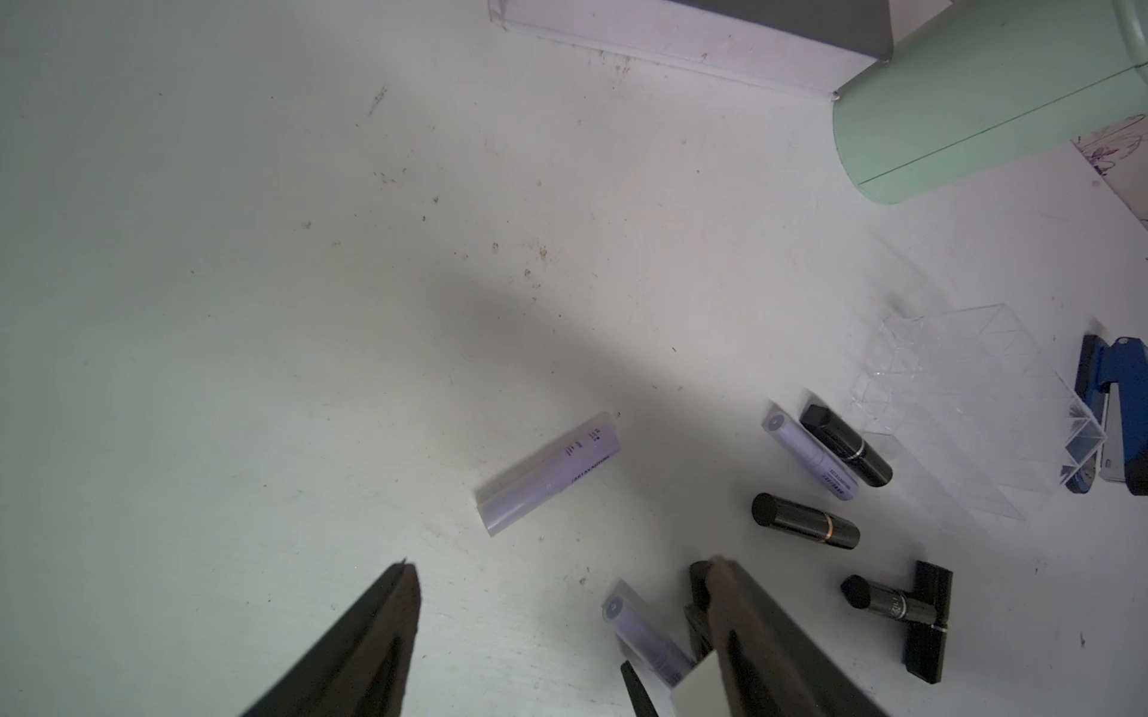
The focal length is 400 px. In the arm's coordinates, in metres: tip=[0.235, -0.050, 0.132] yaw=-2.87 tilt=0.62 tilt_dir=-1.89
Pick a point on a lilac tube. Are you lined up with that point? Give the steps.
Lilac tube: at (583, 454)
Where the gripper would land if lowered vertically: (479, 464)
Gap right in the image ≈ 0.053 m
Gap up in the image ≈ 0.004 m
Image right, in the arm's axes = (cos(yaw), sin(yaw)) = (cos(-2.87), sin(-2.87)) = (-0.963, -0.268)
Image up, in the arm's axes = (-sin(yaw), cos(yaw)) = (0.268, -0.963)
Move = gap right × image right + gap up × image up = 0.053 × (-0.963, -0.268) + 0.004 × (0.268, -0.963) = (-0.050, -0.018) m
Target = tip + move = (0.235, -0.050) + (-0.050, -0.018) = (0.185, -0.068) m
Length of the move = √((-0.050)² + (-0.018)²) = 0.053 m
Lined up (within 0.02 m)? 0.053 ≥ 0.02, so no
